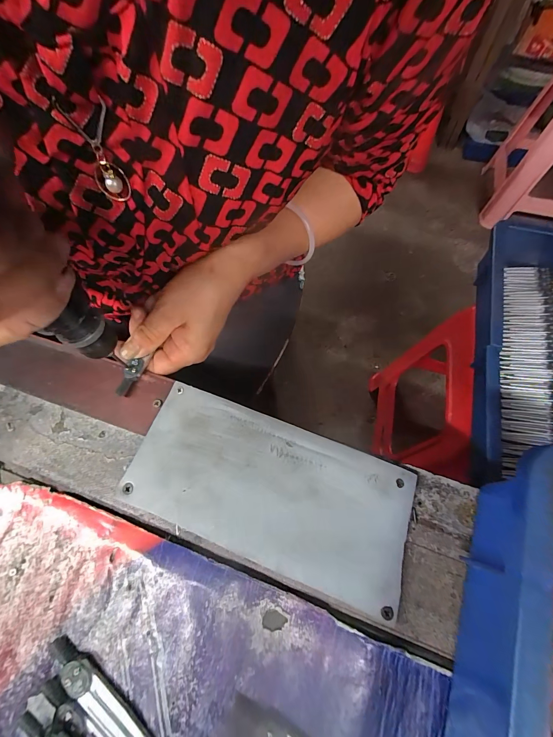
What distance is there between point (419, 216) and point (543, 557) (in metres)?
1.29

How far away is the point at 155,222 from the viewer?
0.20 m

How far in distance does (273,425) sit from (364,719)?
17.8 cm

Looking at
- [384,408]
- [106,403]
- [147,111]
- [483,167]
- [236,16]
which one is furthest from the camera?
[483,167]

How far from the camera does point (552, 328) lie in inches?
16.30

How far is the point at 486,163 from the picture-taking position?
1190mm

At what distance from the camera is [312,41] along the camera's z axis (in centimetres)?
14.9

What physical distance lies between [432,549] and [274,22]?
309 mm

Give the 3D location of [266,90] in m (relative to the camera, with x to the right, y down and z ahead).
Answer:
(-0.005, -0.145, 0.159)

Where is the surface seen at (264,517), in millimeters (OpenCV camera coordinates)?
(-9, 103, 210)

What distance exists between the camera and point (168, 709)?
0.18m

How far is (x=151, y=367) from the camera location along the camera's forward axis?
262 millimetres

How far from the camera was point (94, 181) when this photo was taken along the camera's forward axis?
0.19 meters

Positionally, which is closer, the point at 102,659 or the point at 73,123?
the point at 73,123

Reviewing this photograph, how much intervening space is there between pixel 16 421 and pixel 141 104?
0.816 ft

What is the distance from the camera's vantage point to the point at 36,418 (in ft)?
0.82

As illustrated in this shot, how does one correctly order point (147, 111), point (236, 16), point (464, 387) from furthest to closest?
point (464, 387) > point (147, 111) > point (236, 16)

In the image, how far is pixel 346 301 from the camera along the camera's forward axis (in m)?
1.06

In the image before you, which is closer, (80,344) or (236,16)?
(236,16)

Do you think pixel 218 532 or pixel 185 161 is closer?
pixel 185 161

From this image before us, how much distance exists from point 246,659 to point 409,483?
152mm

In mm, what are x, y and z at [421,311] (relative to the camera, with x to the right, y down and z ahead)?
(458, -180, 963)

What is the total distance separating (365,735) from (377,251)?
1.20m
